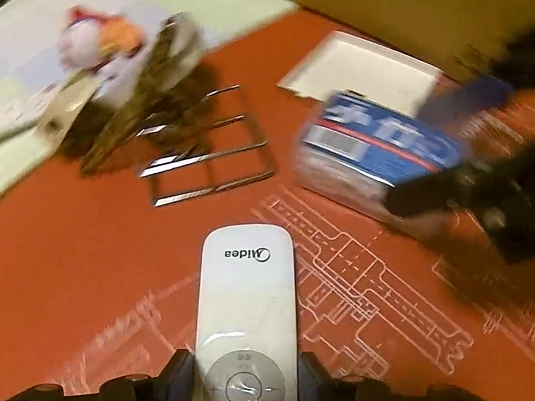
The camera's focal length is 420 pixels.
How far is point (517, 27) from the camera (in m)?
0.187
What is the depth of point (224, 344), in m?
0.158
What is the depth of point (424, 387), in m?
0.163
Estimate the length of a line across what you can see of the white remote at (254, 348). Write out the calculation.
True size ≈ 3.9 cm
Edges: (195, 348), (296, 349)
Size in pixels = sqrt((296 - 195)^2 + (349 - 348)^2) = 101 px
